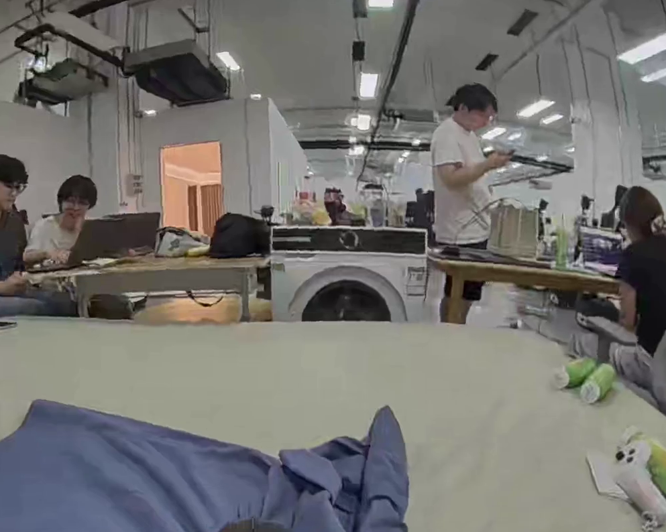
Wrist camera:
From the camera, how far is the surface at (151, 49)? Use m. No need to be exact.
4.6
Which is nearer to the camera, would you say: the surface at (416, 258) or the surface at (58, 530)?
surface at (58, 530)
What is the depth value of the surface at (265, 245)? Use m. No need to be exact.
1.4
What's the z-distance of the surface at (161, 410) from the camera? Use m. No need to be exact.
0.5
